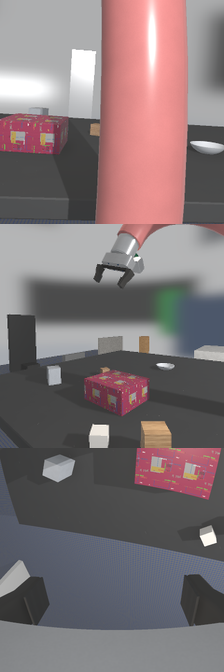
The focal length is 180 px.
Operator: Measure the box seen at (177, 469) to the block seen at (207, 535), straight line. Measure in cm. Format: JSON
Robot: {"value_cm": 17.1}
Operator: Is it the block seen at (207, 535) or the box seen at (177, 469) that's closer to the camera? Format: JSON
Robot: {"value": "box"}
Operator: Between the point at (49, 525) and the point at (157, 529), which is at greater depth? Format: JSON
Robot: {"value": "point at (49, 525)"}
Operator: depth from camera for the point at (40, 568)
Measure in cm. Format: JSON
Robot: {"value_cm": 239.6}
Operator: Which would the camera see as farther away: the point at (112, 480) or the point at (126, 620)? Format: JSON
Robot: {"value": "point at (126, 620)"}
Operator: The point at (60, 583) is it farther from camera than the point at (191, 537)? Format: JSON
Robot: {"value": true}
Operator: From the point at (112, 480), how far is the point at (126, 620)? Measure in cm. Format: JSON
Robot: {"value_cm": 226.3}
